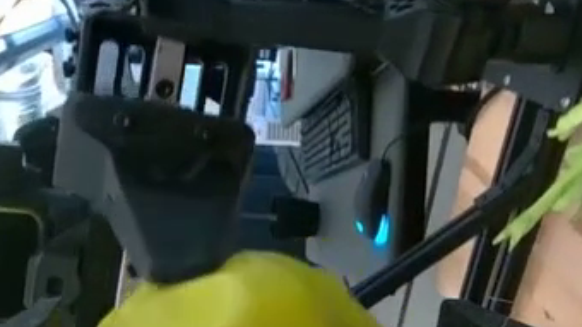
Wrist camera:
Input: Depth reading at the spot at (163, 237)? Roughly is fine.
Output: About 13 centimetres.
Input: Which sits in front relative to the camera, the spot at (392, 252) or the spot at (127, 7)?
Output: The spot at (127, 7), by the look of it.
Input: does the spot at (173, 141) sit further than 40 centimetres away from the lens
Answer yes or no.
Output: No
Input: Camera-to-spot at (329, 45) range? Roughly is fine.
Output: Roughly 54 centimetres from the viewpoint.
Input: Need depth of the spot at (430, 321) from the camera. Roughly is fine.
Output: Estimated at 81 centimetres.
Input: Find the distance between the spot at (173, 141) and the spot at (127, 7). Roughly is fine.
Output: 6 centimetres or so.
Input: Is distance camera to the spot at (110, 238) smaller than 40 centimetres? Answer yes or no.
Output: Yes
